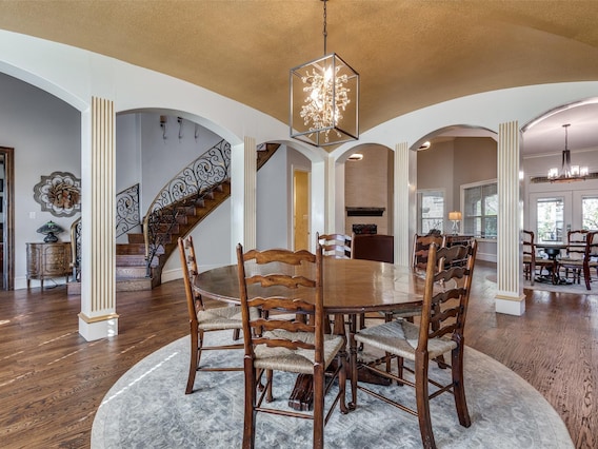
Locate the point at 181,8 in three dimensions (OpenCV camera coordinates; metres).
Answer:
(-0.90, -1.65, 2.48)

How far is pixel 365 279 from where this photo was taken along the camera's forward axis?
2.07 m

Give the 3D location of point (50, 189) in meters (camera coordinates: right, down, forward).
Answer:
(-4.31, -0.61, 5.58)

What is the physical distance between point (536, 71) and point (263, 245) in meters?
5.36

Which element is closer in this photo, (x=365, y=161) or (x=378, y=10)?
(x=378, y=10)

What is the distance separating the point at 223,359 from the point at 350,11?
115 inches

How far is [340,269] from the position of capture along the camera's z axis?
249 cm

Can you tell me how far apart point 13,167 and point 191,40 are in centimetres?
434

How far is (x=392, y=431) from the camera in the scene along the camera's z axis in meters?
1.73

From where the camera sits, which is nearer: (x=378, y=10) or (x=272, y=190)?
(x=378, y=10)

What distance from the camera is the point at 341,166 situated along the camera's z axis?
5905 millimetres

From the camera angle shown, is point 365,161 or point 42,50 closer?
point 42,50

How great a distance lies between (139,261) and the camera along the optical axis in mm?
5559

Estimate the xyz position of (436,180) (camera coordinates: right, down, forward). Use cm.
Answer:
(423, -134, 1007)

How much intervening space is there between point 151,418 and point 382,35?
334 cm

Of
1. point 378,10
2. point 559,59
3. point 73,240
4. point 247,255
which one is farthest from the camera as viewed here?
point 73,240

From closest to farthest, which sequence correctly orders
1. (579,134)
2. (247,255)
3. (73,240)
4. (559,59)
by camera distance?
(247,255), (559,59), (73,240), (579,134)

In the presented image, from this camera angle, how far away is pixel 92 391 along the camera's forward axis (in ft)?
6.90

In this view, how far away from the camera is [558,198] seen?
7949mm

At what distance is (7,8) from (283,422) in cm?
343

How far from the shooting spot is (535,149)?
7.62m

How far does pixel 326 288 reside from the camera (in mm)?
1837

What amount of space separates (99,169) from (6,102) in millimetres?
3745
